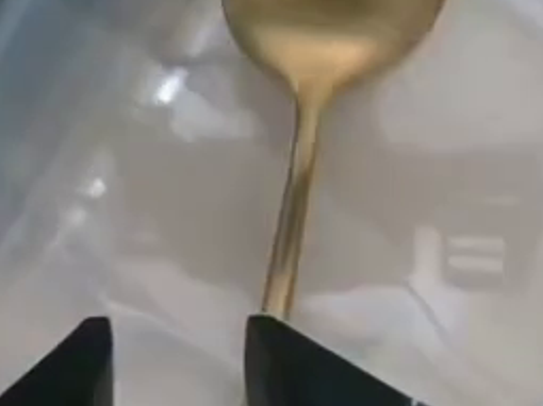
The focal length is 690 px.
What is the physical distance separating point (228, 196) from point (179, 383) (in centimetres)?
4.5

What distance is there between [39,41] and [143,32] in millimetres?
23

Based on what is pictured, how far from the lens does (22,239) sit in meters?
0.153

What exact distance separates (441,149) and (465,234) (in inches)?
0.70

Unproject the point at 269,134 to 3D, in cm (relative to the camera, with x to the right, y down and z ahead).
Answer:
(-0.1, -1.4, 14.7)

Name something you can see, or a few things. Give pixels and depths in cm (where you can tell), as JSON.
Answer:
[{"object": "clear plastic tray", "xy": [469, 241]}, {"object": "gold metal spoon", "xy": [311, 90], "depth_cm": 13.4}]

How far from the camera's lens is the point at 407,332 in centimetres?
15.3

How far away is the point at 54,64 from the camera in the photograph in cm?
14.5

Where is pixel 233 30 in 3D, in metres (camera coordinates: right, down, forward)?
(-0.008, -0.033, 0.134)

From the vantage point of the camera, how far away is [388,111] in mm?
145

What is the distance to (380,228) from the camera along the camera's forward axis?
0.149 m

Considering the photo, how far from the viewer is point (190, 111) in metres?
0.147

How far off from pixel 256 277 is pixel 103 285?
3.5 centimetres

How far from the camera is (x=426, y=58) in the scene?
14.3 centimetres

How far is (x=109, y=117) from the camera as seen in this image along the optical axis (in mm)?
147
